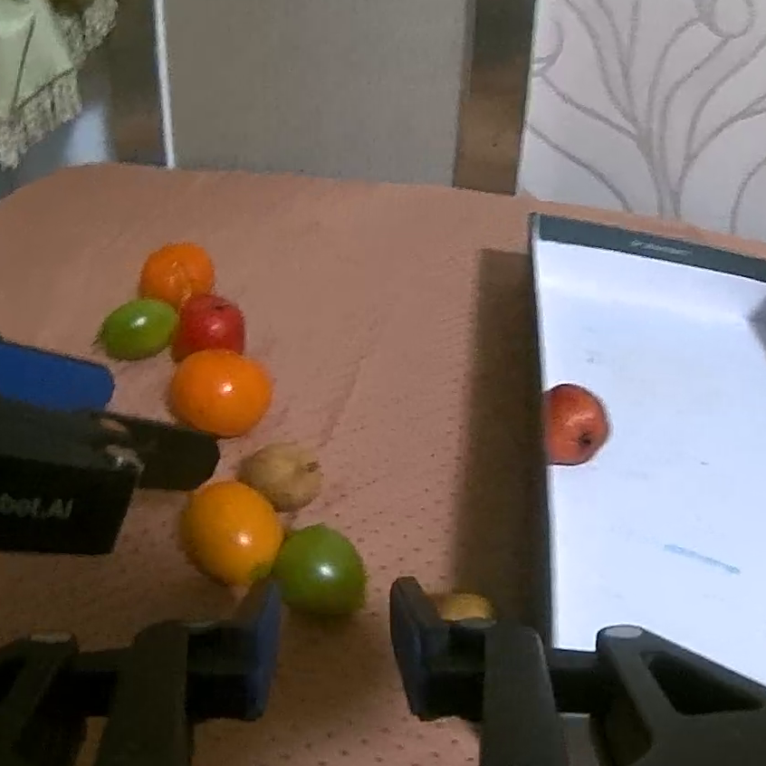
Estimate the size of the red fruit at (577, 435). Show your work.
Actual size ≈ 3.1 cm
Endpoints: (573, 384), (580, 464)
Apparent size = sqrt((580 - 573)^2 + (464 - 384)^2) = 80 px
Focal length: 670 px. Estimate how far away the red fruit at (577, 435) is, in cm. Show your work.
Distance = focal length * actual size / apparent size = 670 * 3.1 / 80 = 26.0 cm
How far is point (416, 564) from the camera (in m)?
0.225
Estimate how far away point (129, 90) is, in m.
0.573
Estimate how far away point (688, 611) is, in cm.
20.6
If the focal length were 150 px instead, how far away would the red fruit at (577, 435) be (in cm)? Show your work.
Distance = focal length * actual size / apparent size = 150 * 3.1 / 80 = 5.8 cm
